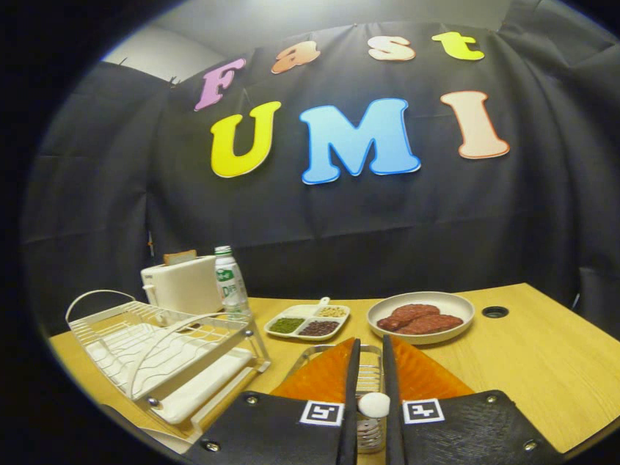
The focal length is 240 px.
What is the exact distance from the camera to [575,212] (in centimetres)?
35.5

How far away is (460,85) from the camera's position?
516 millimetres

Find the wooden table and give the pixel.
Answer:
(545, 367)

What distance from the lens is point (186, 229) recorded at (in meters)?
0.864

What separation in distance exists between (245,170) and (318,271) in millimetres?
445

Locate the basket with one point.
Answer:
[369, 434]

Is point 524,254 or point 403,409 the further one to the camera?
point 524,254

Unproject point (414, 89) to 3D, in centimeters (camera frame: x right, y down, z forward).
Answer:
(28.1, -52.5, 57.3)

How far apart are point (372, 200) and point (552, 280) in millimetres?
624

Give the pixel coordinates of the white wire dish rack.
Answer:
[156, 345]

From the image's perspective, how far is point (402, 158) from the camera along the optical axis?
0.590 metres

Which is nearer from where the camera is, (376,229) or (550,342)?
(550,342)

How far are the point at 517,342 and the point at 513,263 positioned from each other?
38.7cm

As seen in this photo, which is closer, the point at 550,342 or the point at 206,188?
the point at 550,342

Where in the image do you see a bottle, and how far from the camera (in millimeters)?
(229, 282), 480 millimeters

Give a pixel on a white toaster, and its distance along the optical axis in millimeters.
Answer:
(182, 284), 467 millimeters

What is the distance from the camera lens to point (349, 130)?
642mm

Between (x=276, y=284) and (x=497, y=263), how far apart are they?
651mm

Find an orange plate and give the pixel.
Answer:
(431, 378)

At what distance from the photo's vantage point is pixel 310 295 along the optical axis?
0.685m

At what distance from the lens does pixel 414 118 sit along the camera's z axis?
22.67 inches

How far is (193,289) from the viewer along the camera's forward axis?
1.632 ft

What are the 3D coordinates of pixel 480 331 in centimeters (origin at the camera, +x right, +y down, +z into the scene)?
(25.9, 18.3, 27.9)
